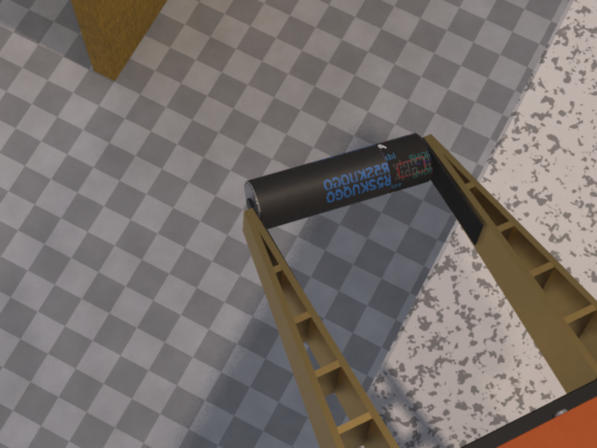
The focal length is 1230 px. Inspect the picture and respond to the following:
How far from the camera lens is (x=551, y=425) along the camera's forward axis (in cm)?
37.8

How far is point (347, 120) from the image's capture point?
1541mm

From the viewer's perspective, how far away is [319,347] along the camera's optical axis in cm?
40.2

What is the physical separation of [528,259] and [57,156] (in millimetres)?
1166

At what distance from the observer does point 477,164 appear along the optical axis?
1521mm

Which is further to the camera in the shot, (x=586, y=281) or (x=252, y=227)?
(x=586, y=281)

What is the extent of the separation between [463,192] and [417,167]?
0.019 metres

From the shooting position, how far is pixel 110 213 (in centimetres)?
149.6

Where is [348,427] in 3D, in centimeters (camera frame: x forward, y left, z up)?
(37.6, -1.5, -6.2)

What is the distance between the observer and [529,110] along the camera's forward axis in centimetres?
59.0

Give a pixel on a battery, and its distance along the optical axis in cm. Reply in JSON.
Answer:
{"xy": [340, 180], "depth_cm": 42.7}

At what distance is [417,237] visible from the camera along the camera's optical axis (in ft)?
4.877

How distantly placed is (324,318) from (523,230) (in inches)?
40.86

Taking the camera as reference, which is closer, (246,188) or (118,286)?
(246,188)

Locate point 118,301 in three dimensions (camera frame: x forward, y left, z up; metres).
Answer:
(1.457, 0.213, -0.091)

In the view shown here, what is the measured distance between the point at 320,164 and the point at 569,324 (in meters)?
0.101

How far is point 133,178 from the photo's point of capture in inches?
59.53
